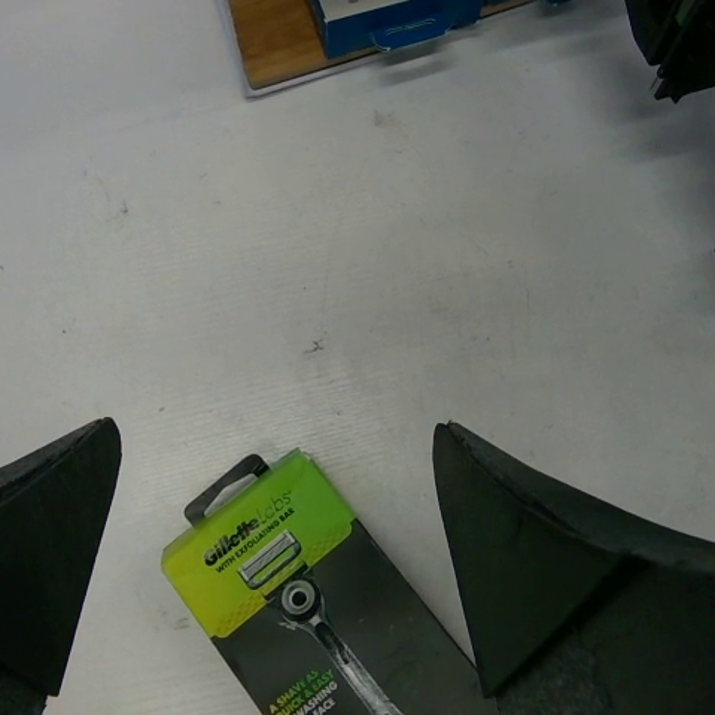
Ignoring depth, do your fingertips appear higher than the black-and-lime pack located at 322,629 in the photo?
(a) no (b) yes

b

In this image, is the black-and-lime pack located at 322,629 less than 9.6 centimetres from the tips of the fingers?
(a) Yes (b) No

b

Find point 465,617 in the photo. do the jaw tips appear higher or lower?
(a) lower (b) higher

b

